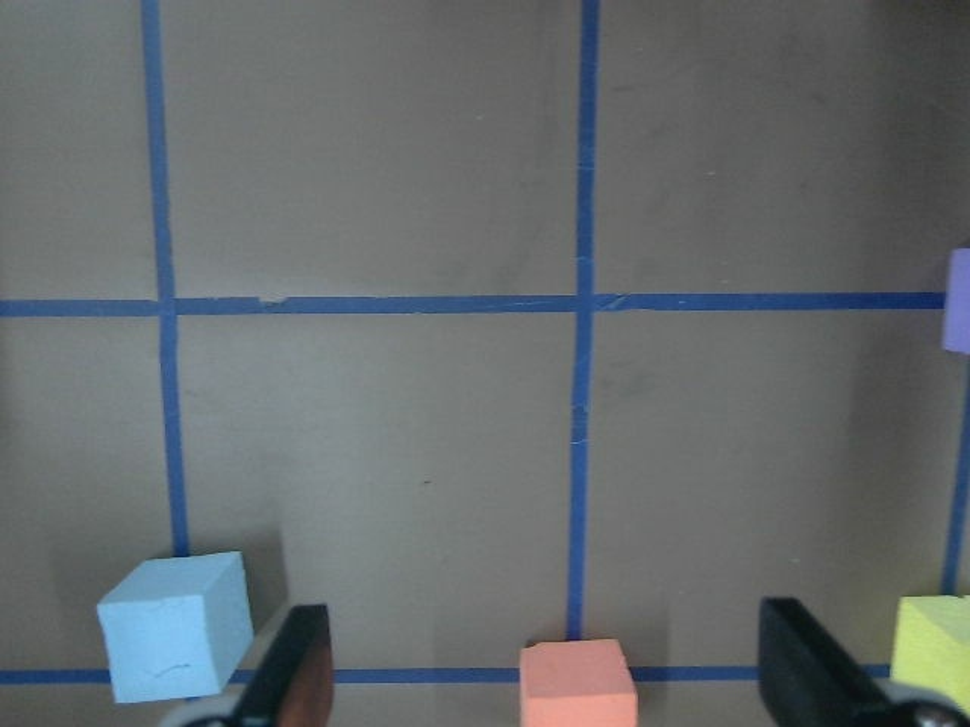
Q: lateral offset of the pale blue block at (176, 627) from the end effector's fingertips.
Best guess: 18.3 centimetres to the left.
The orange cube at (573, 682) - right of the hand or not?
yes
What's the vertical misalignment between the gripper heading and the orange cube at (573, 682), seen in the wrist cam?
Moving 14.9 centimetres down aligns it.
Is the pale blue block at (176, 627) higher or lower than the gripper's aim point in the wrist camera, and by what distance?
Looks like 10.6 centimetres down.
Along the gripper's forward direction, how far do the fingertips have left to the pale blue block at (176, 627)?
Close to 21.4 centimetres.
